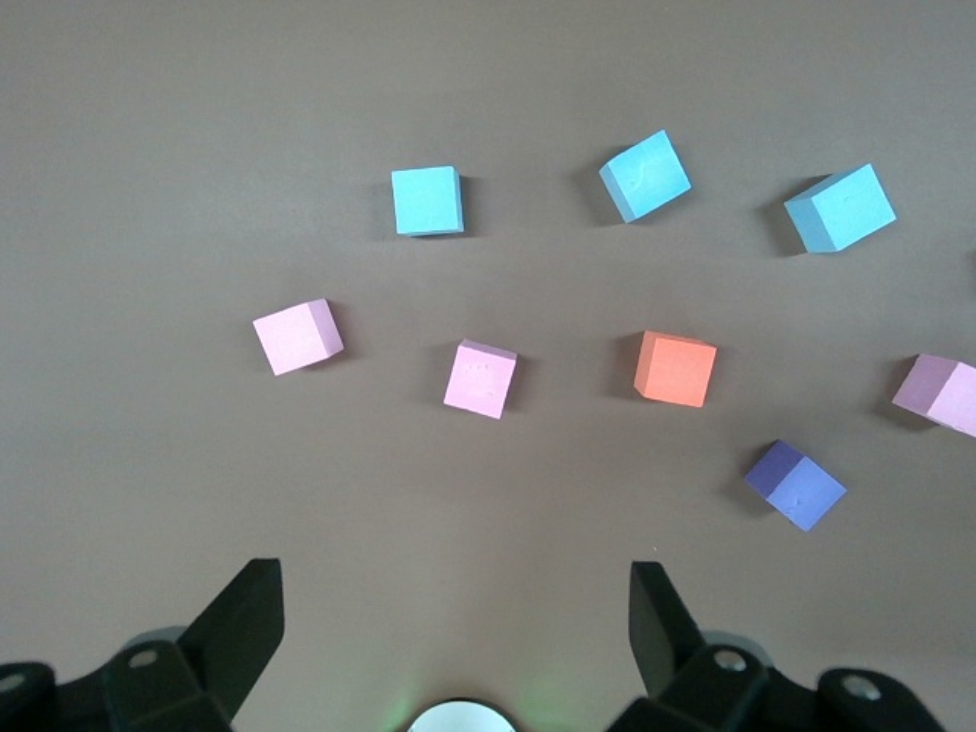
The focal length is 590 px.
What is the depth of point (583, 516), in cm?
68.4
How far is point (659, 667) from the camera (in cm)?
12.4
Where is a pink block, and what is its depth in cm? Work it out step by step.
Position in the image: (299, 336)
Edges: (264, 349), (334, 324)
Size in the image = √((334 − 264)² + (349 − 324)²) = 74 px
Actual size ≈ 7.7 cm
Distance from the camera = focal length × actual size ÷ size in the image = 590 × 7.7 ÷ 74 = 61.4 cm
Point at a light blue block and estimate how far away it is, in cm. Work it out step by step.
Position in the image: (845, 206)
Edges: (825, 180), (856, 241)
Size in the image = √((856 − 825)² + (241 − 180)²) = 68 px
Actual size ≈ 6.5 cm
Distance from the camera = focal length × actual size ÷ size in the image = 590 × 6.5 ÷ 68 = 56.4 cm
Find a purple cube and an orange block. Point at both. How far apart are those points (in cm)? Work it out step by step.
Purple cube: pixel (787, 479), depth ≈ 60.1 cm
Orange block: pixel (676, 365), depth ≈ 58.4 cm
Difference across the image ≈ 16.7 cm
Depth difference = 60.1 − 58.4 = 1.7 cm
Total distance = √(difference across the image² + depth difference²) = √(16.7² + 1.7²) = 16.8 cm
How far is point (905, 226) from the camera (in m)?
0.61
